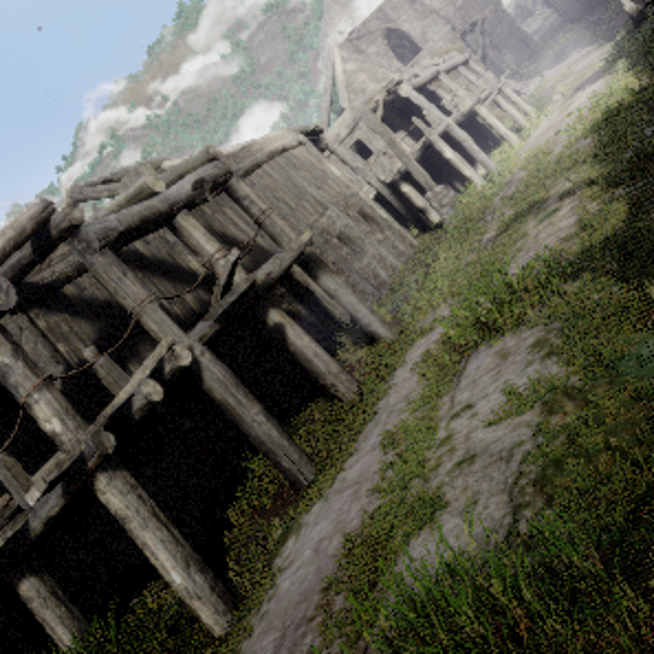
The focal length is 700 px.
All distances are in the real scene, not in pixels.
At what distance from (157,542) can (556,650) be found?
505cm

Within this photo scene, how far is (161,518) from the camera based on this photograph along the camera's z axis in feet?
27.0

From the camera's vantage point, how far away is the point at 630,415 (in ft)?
18.5

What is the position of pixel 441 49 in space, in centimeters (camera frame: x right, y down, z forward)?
(756, -1865, 4612)

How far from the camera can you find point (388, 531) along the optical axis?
6.75 m

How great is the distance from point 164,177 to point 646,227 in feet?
30.3

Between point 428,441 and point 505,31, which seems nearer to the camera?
point 428,441

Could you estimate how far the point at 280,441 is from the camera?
1001 centimetres

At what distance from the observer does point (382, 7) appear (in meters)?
46.0

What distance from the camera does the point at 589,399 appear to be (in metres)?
6.22

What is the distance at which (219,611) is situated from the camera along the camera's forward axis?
8133 millimetres

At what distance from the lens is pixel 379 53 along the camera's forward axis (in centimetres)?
4706

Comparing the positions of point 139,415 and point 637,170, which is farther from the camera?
point 637,170

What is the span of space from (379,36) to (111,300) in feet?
131

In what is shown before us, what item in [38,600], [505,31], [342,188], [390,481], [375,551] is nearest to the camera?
[375,551]

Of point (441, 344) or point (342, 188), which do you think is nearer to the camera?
point (441, 344)

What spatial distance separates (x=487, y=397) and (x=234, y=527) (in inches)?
204

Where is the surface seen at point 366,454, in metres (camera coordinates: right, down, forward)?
(0.42, 1.45, 8.80)

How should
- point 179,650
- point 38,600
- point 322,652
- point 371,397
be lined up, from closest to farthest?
point 322,652 → point 179,650 → point 38,600 → point 371,397

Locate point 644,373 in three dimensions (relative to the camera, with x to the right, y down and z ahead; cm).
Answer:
(249, 31, 609)

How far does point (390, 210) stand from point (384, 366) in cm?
1969

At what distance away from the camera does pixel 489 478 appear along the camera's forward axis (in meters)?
6.14

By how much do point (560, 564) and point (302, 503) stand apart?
528 cm
